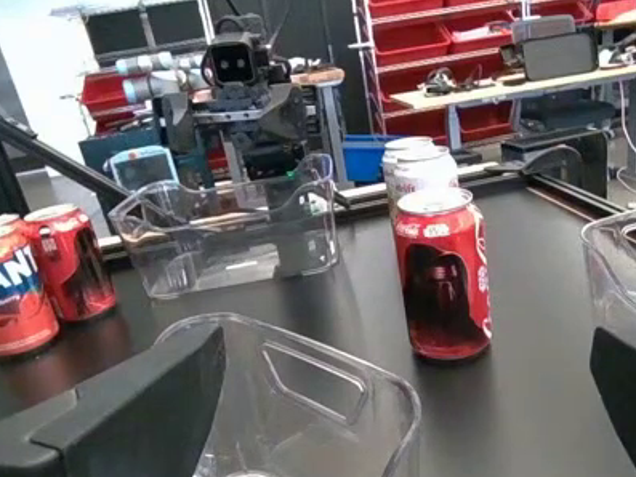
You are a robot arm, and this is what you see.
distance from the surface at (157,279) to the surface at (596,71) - 10 feet.
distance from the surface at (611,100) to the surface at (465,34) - 3 feet.
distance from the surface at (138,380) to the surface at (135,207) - 2 feet.
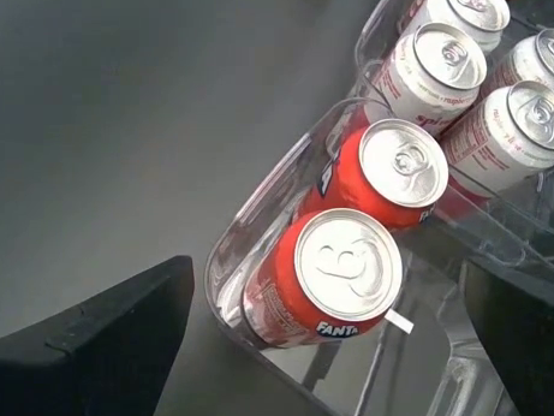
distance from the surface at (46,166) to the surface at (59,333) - 1 foot.
